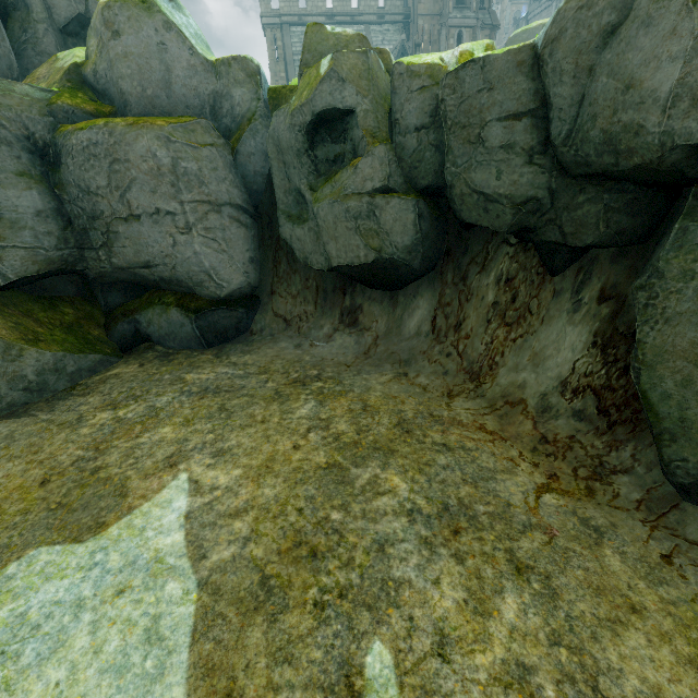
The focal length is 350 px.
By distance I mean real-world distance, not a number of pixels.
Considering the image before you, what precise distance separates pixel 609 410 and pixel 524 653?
12.6ft

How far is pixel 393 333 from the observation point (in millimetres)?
9352

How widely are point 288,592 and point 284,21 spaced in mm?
53670

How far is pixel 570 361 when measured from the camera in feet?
20.5

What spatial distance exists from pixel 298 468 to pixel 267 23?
170 ft

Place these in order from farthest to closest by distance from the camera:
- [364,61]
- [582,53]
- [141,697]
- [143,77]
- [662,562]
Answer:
[143,77]
[364,61]
[582,53]
[662,562]
[141,697]

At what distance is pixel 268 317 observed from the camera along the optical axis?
11031 mm

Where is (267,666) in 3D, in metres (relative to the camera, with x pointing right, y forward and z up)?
(-0.80, 3.45, -3.14)

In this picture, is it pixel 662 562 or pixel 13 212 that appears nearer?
pixel 662 562

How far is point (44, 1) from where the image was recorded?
1162 centimetres

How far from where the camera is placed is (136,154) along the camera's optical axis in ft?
27.6

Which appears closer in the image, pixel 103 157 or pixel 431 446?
pixel 431 446

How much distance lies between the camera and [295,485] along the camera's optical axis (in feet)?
18.0

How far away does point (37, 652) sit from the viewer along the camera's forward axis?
12.0 feet

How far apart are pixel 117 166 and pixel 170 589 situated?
9.42 m

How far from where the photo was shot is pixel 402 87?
7.20m

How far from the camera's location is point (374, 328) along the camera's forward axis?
9688mm

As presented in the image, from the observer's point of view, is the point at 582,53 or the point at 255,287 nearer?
the point at 582,53

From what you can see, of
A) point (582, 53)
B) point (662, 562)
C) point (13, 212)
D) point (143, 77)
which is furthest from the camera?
point (143, 77)

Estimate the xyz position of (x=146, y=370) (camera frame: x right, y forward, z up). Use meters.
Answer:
(-5.41, 9.33, -0.57)

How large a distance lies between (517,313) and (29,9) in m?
18.1

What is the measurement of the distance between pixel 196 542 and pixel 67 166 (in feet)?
31.9

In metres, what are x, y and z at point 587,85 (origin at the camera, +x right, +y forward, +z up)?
(3.16, 4.63, 3.49)
